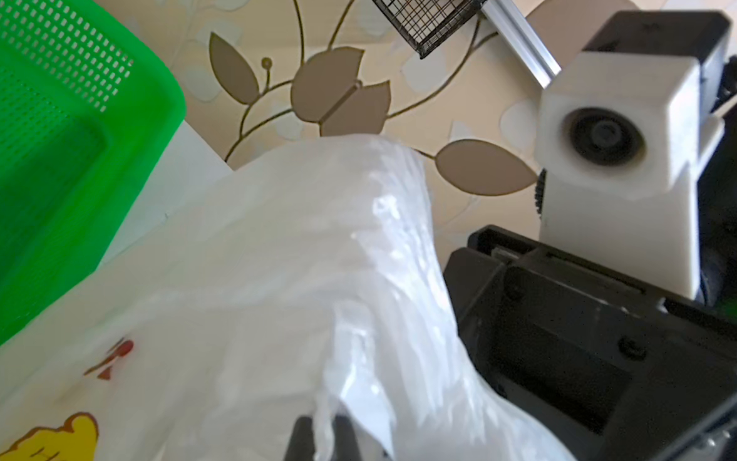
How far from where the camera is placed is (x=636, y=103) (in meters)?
0.108

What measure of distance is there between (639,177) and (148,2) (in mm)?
666

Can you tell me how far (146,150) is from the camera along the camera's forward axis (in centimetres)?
35.4

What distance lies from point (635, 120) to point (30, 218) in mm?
413

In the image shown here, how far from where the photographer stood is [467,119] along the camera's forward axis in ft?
1.996

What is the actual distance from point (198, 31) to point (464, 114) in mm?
405

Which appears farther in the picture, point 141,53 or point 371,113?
point 371,113

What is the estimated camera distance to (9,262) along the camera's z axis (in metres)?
0.297

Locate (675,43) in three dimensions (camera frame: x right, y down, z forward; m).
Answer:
(0.083, -0.048, 0.121)

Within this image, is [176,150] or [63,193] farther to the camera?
[176,150]

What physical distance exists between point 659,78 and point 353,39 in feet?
1.684

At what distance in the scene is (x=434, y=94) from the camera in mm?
595

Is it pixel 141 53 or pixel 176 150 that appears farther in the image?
pixel 176 150

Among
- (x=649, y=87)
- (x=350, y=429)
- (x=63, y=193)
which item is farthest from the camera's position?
(x=63, y=193)

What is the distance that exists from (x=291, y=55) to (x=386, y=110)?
0.158 m

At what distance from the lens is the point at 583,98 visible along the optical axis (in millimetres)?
117

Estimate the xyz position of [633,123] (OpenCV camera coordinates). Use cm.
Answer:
(6.5, -2.6, 11.0)

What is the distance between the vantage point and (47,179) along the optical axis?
35.2 centimetres

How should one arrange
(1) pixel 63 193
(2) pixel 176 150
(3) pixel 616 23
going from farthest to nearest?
(2) pixel 176 150 → (1) pixel 63 193 → (3) pixel 616 23

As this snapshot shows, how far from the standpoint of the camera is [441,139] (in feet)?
2.052

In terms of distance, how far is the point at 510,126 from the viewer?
0.609m

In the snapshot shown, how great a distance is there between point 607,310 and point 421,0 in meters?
0.452

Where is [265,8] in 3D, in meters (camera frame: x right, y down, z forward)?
(-0.145, -0.293, 0.557)
